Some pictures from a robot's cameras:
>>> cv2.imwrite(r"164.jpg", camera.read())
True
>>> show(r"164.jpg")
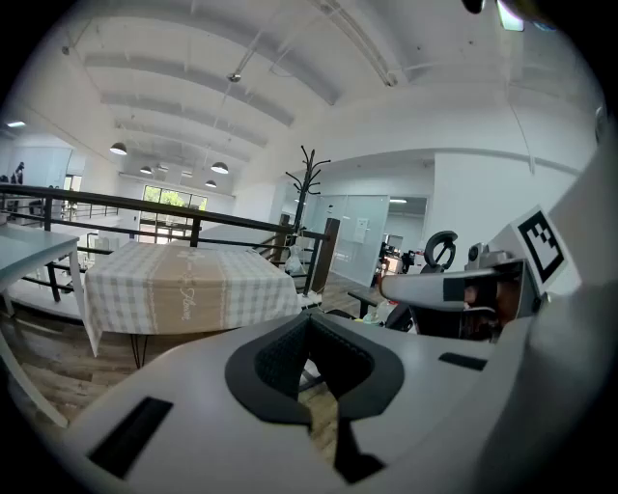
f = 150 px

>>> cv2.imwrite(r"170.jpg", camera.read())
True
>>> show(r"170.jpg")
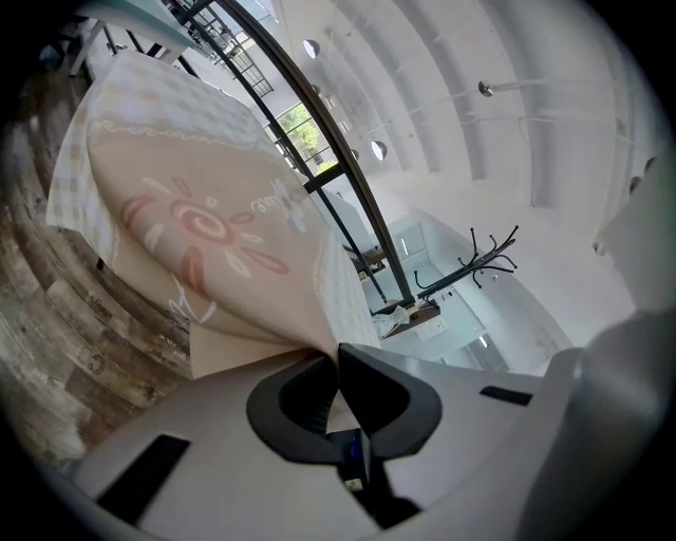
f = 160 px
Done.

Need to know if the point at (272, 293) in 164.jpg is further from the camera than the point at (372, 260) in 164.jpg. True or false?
False
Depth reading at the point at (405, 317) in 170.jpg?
About 0.80 m
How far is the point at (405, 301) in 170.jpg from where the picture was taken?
About 0.88 m
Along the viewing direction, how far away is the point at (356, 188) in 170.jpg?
About 0.59 m
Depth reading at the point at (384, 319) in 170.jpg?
About 0.82 m
